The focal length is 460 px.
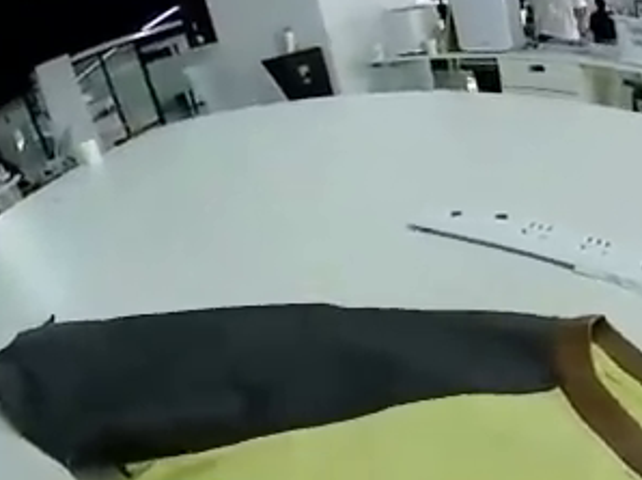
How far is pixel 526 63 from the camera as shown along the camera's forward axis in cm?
186.7

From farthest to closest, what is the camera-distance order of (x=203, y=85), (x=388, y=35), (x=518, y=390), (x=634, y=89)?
(x=634, y=89)
(x=388, y=35)
(x=203, y=85)
(x=518, y=390)

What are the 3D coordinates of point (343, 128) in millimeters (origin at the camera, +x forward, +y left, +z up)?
(718, -35, 183)

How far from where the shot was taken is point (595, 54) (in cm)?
181.1

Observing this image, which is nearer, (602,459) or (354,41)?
(602,459)

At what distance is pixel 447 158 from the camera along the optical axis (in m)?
0.47

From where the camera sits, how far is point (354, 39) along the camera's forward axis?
2591mm

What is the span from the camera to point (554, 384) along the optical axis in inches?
6.44

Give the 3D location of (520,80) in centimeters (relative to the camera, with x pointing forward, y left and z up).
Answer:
(191.9, -90.0, 81.3)

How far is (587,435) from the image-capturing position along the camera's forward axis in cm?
13.7

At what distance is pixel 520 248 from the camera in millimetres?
274

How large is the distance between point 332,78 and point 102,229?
88.76 inches

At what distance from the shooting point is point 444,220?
1.082ft

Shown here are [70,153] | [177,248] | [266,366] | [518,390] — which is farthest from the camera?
[70,153]

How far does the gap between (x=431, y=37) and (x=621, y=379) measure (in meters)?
2.43

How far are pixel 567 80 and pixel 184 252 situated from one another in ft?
6.62

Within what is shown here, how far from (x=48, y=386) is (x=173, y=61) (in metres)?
6.06

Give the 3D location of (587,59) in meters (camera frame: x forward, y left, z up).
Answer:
(1.687, -1.140, 0.912)

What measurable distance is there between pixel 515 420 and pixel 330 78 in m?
2.64

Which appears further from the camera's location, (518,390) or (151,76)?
(151,76)

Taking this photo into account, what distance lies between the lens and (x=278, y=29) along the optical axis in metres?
2.65

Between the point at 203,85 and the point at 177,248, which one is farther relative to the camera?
the point at 203,85

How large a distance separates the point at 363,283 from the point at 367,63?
2.67 metres
